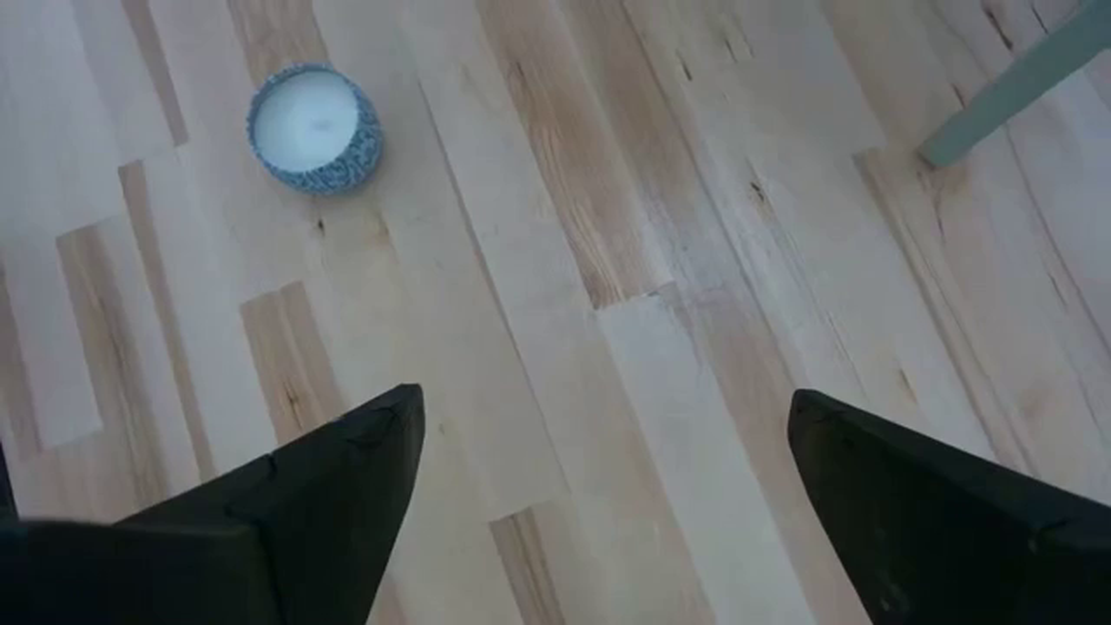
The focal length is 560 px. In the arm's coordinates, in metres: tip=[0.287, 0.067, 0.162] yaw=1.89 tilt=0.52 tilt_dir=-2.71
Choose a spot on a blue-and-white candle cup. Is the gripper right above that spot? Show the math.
Blue-and-white candle cup: at (315, 131)
Spot straight below the gripper: (600, 407)
Offset right in the image ~ -0.141 m
Offset up in the image ~ 0.136 m
Image right, in the arm's axes = (cos(yaw), sin(yaw)) = (cos(1.89), sin(1.89)) = (-0.314, 0.949)
Image up, in the arm's axes = (-sin(yaw), cos(yaw)) = (-0.949, -0.314)
Move = offset right * image right + offset up * image up = -0.141 * (-0.314, 0.949) + 0.136 * (-0.949, -0.314) = (-0.085, -0.177) m
Goal = tip + move = (0.287, 0.067) + (-0.085, -0.177) = (0.202, -0.110) m
Distance to move = sqrt((-0.085)**2 + (-0.177)**2) = 0.196 m
Lined up (within 0.02 m)? 0.196 >= 0.02, so no
